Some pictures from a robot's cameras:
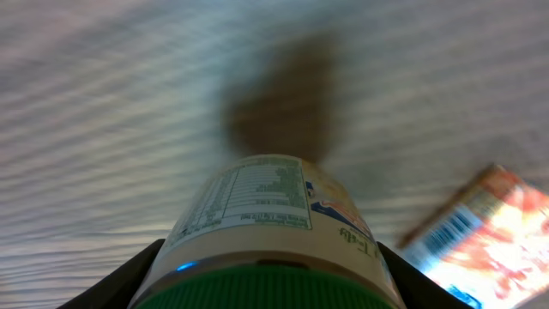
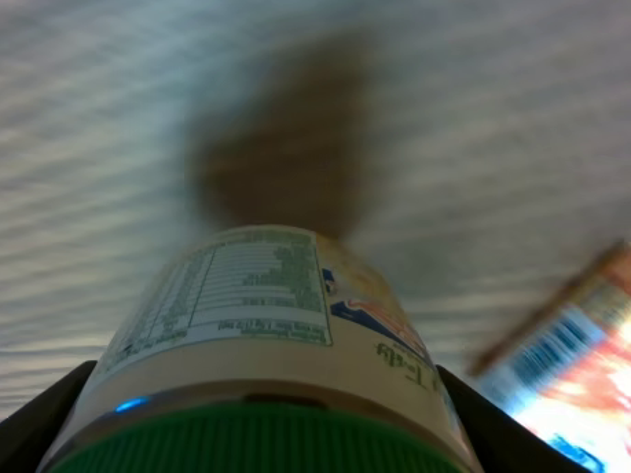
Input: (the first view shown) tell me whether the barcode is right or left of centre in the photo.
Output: right
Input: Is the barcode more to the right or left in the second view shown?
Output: right
